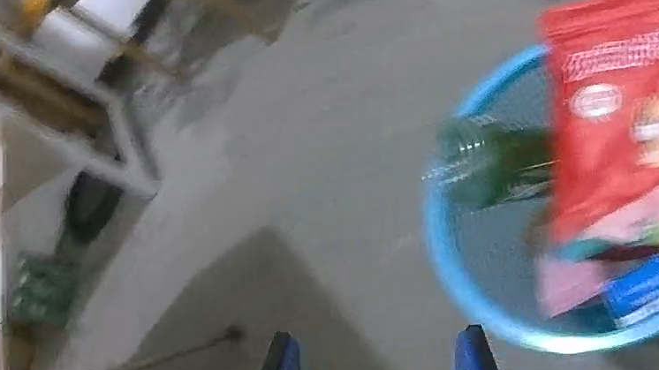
Q1. After the wrist spins the camera 360 degrees about its viewing axis, where does the blue basket seen at (479, 251) appear, left or right?
A) right
B) left
A1. A)

Q2. If a tool sweeps the red pouch rightward in the camera image, does the red pouch get closer to the green bottle seen at (489, 163)?
A) no
B) yes
A2. A)

Q3. Moving the green bottle seen at (489, 163) only sideways to close the gap with the red pouch, does it go left or right?
A) left
B) right
A3. B)

Q4. To push the blue basket seen at (479, 251) off the farther of the photo's left and right edges, which side of it do I poke, left or right?
A) right
B) left
A4. A)

Q5. A snug case is made for the green bottle seen at (489, 163) and another for the red pouch. Which case should the gripper reach for to store the red pouch, the smaller box or the bigger box?
A) the smaller box
B) the bigger box
A5. B)

